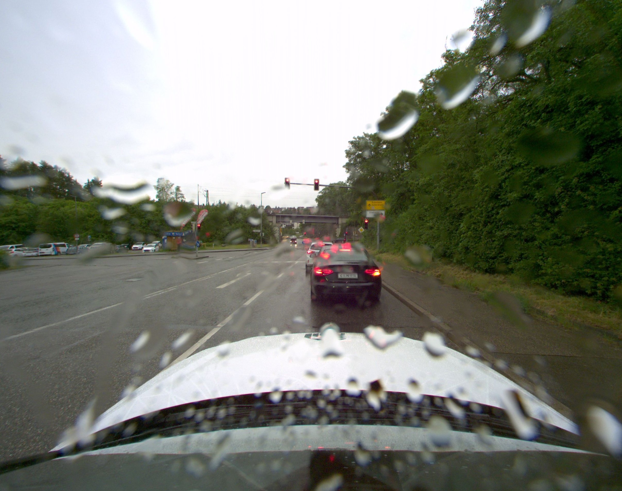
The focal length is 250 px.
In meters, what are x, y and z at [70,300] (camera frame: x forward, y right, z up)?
(6.93, -6.35, -1.42)

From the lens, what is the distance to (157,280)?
33.5ft

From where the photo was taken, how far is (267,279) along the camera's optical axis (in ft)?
31.3

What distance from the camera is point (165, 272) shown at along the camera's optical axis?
43.5ft

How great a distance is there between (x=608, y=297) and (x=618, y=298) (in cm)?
16

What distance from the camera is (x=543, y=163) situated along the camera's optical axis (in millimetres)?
5429

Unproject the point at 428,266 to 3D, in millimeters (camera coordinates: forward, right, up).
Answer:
(10572, 5085, -892)

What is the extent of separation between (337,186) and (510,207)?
15.4 metres

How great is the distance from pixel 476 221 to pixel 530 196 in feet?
7.19

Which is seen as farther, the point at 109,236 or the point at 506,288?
the point at 109,236

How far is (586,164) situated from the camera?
4549 millimetres

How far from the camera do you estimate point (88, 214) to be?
64214 mm

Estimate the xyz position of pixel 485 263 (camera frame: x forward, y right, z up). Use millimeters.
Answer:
(7754, 5602, -556)

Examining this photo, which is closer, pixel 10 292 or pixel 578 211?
pixel 578 211

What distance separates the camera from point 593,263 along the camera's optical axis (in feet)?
14.8

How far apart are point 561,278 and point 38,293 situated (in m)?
14.4

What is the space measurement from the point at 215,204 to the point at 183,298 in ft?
217

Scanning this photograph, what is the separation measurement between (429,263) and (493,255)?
3.37m

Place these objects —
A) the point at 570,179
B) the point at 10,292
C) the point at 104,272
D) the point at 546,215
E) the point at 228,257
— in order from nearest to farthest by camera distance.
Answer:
the point at 570,179 < the point at 546,215 < the point at 10,292 < the point at 104,272 < the point at 228,257

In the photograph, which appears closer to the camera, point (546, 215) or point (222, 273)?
point (546, 215)

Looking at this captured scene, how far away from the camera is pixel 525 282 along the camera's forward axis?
6.30 metres

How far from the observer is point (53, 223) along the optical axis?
52.8 meters

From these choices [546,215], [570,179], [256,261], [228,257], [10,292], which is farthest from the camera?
[228,257]
